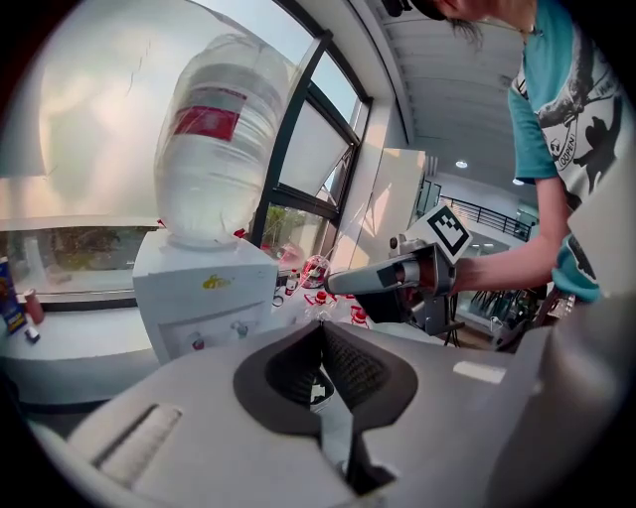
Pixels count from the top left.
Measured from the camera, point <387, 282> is 15.2 cm away.
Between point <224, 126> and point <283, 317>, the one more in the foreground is point <224, 126>.
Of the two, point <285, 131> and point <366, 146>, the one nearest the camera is point <285, 131>.
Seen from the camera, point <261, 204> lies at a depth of 81.3 cm.
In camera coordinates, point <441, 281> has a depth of 12.8 cm.
